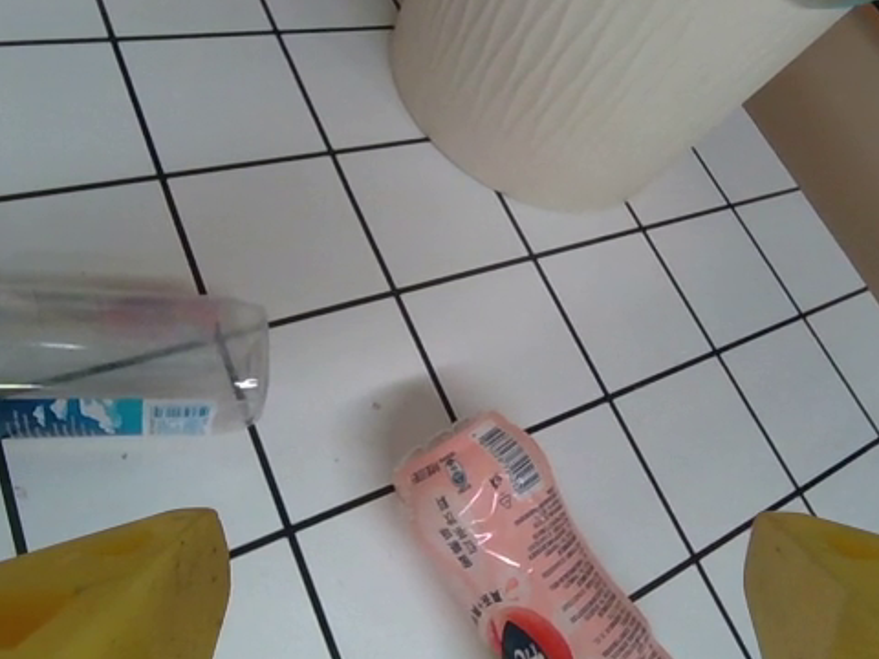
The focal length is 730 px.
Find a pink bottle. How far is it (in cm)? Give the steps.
Location: (579, 654)
Opposite edges: (481, 633), (596, 558)
Size in the image = sqrt((596 - 481)**2 + (633 - 558)**2) = 137 px
Real size ~ 5.9 cm
Distance from the camera = focal length * real size / size in the image = 730 * 5.9 / 137 = 31.4 cm
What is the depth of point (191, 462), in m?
0.325
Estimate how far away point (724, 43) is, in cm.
36.3
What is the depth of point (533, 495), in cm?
31.2
